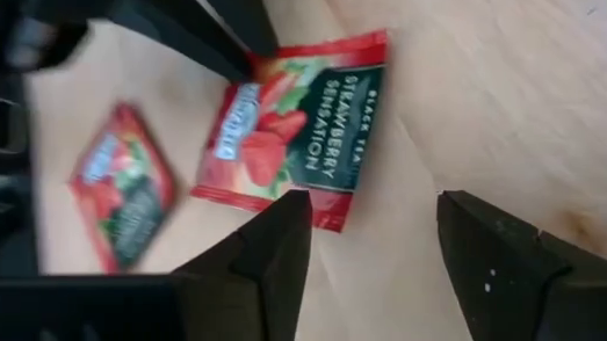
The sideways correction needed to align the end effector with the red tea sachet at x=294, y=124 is 2.7 cm left.
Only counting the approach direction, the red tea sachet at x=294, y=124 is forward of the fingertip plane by 3.3 cm.
